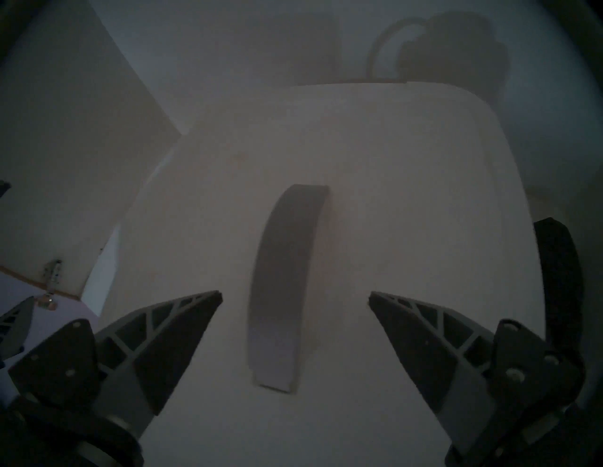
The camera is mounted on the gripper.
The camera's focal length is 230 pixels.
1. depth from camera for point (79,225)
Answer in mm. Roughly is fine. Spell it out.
Four hundred forty-one millimetres
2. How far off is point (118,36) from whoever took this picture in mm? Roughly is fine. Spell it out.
Three hundred fifty-four millimetres
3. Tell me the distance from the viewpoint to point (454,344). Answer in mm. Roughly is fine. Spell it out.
Sixty-eight millimetres
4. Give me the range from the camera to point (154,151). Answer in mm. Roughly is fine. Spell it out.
Five hundred seventy-eight millimetres
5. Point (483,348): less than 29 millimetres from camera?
No
